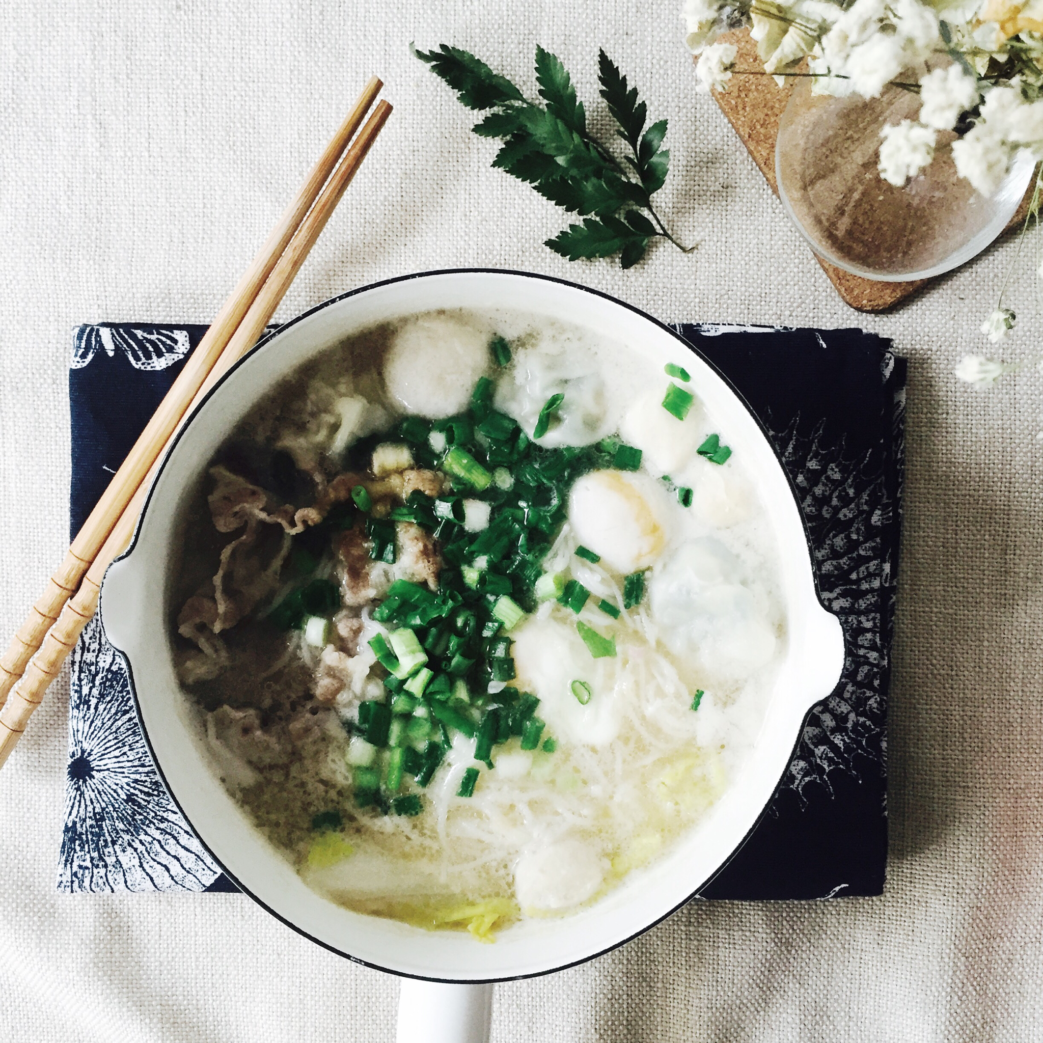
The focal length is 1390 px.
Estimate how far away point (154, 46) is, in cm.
41.7
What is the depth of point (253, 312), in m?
0.383
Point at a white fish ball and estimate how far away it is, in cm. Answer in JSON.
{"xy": [435, 365], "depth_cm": 36.5}
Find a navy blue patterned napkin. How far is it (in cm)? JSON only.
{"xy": [847, 542], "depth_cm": 39.1}
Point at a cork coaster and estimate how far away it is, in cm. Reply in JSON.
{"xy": [761, 136], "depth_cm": 40.2}
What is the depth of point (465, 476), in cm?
37.1
